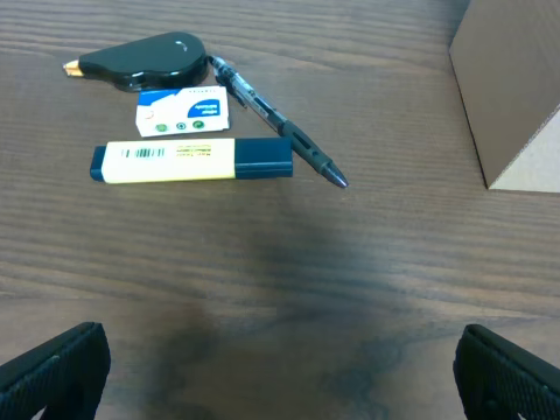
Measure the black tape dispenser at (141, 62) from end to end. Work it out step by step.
Physical size ≈ 10.0 cm
Endpoints: (64, 69), (206, 57)
Size in the image = √((206 - 64)² + (69 - 57)²) = 143 px
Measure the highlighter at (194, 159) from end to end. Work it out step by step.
Physical size ≈ 11.3 cm
Endpoints: (92, 163), (290, 157)
Size in the image = √((290 - 92)² + (163 - 157)²) = 198 px
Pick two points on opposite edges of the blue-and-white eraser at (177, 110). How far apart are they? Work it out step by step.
Physical size ≈ 5.5 cm
Endpoints: (137, 114), (226, 106)
Size in the image = √((226 - 137)² + (114 - 106)²) = 89 px
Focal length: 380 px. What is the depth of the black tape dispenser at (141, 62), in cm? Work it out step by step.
Distance = focal length × physical size / size in the image = 380 × 10.0 / 143 = 26.6 cm
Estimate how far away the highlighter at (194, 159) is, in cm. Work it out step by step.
Distance = focal length × physical size / size in the image = 380 × 11.3 / 198 = 21.7 cm
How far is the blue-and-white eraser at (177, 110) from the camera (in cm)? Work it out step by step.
Distance = focal length × physical size / size in the image = 380 × 5.5 / 89 = 23.5 cm
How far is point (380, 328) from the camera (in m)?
0.185
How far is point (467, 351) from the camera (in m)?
0.091
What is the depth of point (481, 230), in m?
0.214
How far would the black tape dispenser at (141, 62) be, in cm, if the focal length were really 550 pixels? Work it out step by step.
Distance = focal length × physical size / size in the image = 550 × 10.0 / 143 = 38.5 cm
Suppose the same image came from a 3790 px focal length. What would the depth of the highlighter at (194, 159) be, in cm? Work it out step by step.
Distance = focal length × physical size / size in the image = 3790 × 11.3 / 198 = 216.3 cm
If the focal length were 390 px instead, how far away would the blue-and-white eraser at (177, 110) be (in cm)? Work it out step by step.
Distance = focal length × physical size / size in the image = 390 × 5.5 / 89 = 24.1 cm
